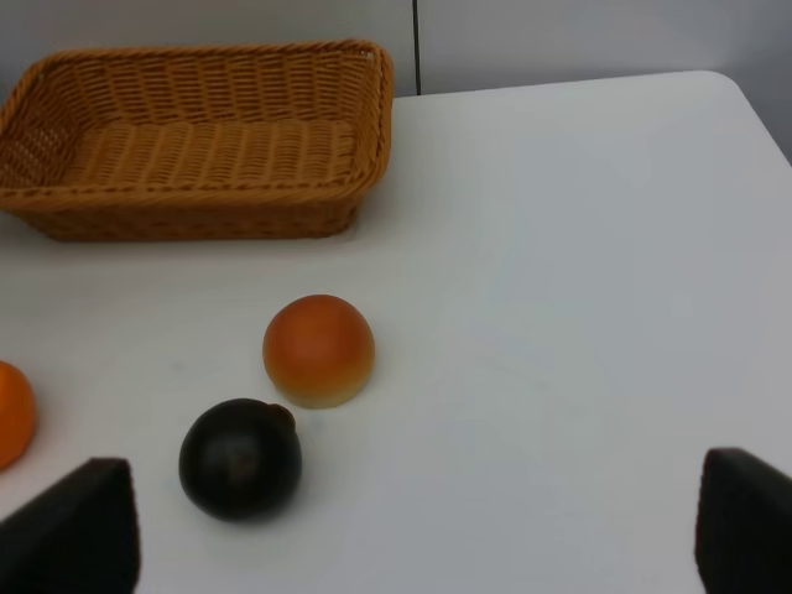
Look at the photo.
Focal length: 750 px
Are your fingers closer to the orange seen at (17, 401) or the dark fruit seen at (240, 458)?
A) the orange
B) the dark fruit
B
